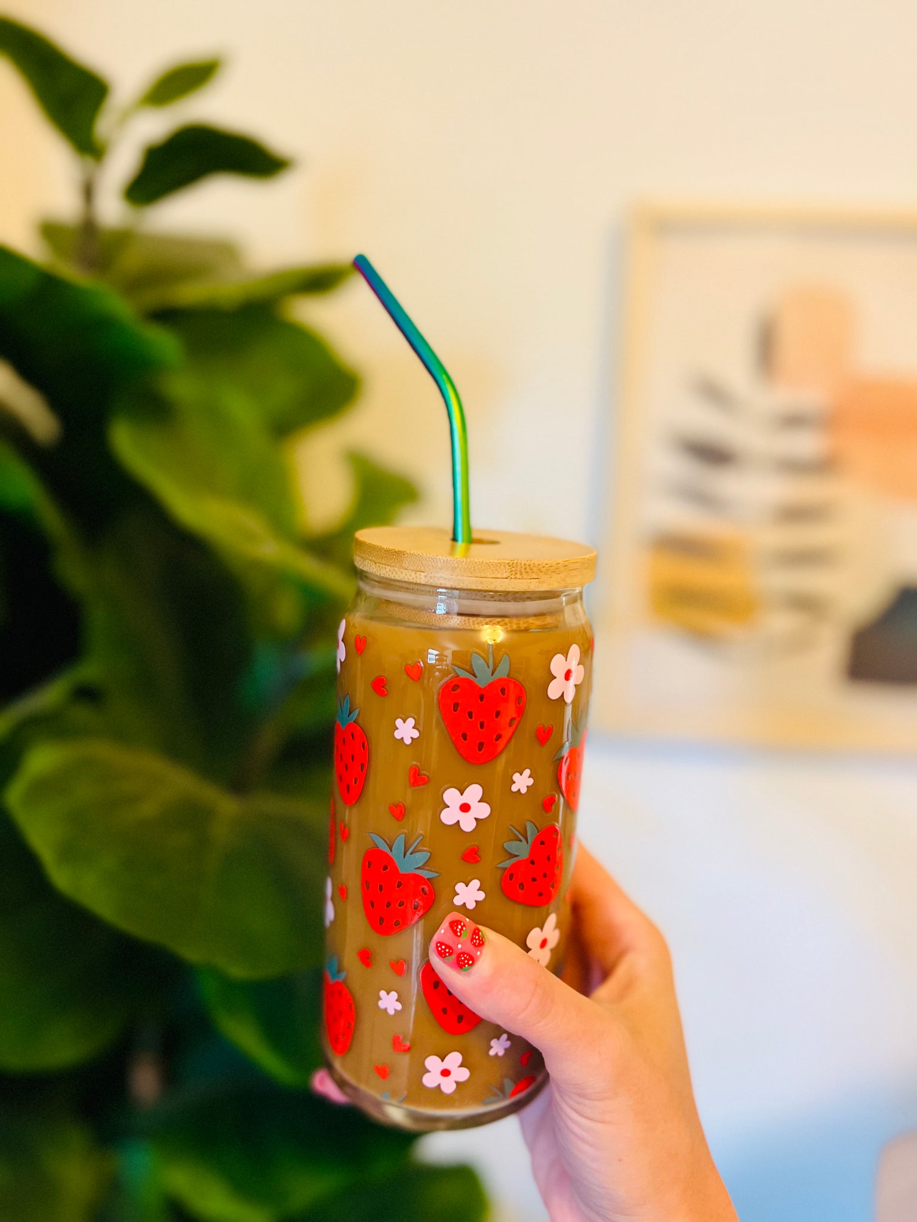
Operator: Could you tell me the width of the glass cup at (451, 810)? No need to be exact.
Robot: 7 cm
Operator: Determine the distance from the bent straw at (444, 391) to the wooden lid at (471, 558). No need to be exact.
Robot: 6 cm
Operator: The length of the glass cup at (451, 810) is what? No need to be exact.
Robot: 17 cm
Operator: Quick question, how long is the wooden lid at (471, 558)? No need to be exact.
Robot: 7 cm
